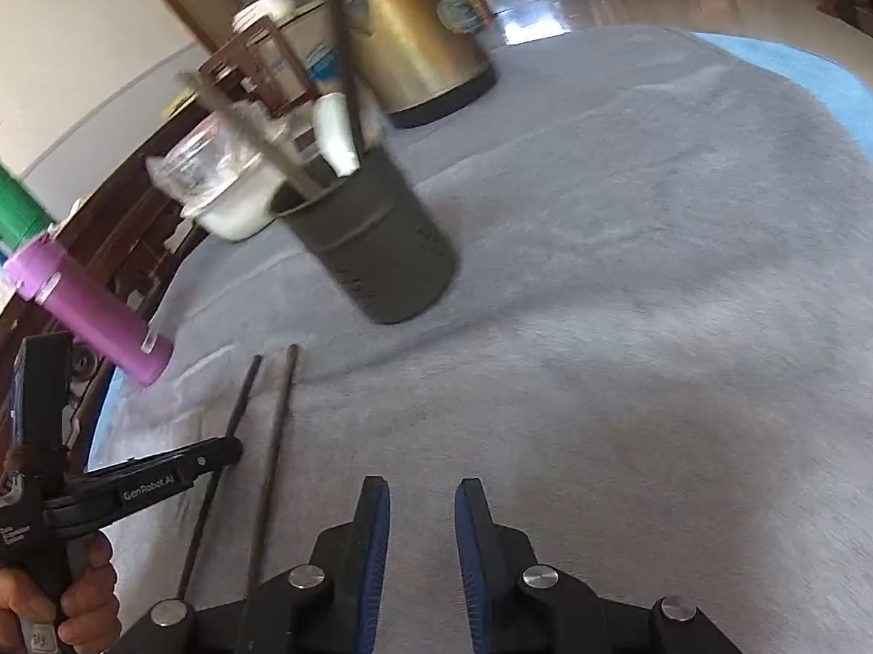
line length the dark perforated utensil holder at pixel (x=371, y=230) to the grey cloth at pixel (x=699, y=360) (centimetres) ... 17
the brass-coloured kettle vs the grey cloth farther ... brass-coloured kettle
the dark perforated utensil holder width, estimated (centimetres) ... 7
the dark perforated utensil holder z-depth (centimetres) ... 23
